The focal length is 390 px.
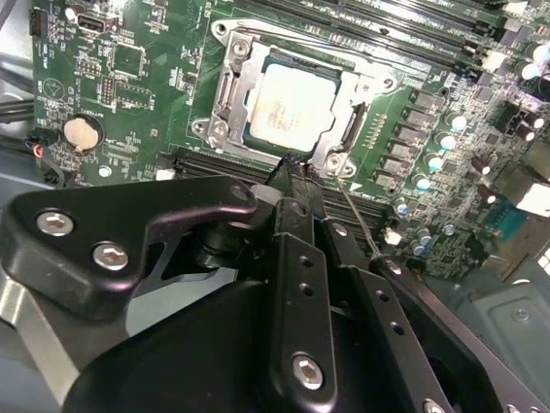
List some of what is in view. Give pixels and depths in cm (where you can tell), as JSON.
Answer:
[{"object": "thin wire lever", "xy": [357, 216]}, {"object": "cpu cover", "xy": [347, 137], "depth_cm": 22.5}]

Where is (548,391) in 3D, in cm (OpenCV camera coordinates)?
(12.6, 8.5, 17.9)

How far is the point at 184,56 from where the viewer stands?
204 millimetres

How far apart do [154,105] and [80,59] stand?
4.5 cm

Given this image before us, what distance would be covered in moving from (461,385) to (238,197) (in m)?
0.072

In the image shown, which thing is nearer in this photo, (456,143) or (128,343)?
(128,343)

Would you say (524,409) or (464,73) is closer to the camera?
(524,409)

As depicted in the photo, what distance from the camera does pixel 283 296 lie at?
0.077m

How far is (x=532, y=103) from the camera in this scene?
0.706 ft

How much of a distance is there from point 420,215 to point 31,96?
10.16 inches

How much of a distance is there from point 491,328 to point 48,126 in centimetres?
28.2

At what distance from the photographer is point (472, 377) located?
0.089m

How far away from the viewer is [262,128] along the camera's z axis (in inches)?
8.56

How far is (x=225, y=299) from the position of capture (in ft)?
0.257

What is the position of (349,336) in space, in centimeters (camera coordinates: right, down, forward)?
(1.6, 2.9, 8.5)

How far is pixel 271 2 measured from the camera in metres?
0.188

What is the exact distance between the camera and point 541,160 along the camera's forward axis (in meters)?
0.218

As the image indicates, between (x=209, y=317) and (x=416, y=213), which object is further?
(x=416, y=213)
